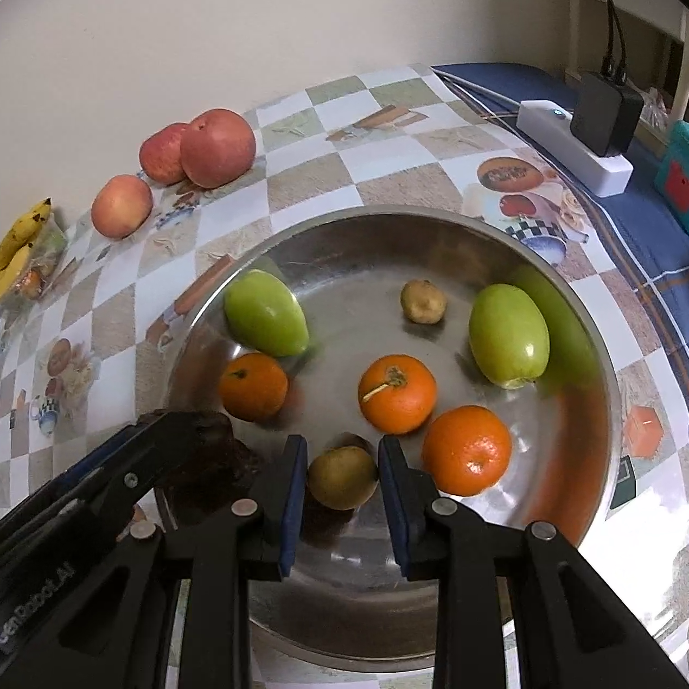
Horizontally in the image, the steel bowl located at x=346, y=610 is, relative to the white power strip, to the left.
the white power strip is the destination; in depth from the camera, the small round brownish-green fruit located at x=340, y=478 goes farther
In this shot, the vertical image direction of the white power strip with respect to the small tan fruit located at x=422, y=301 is up.
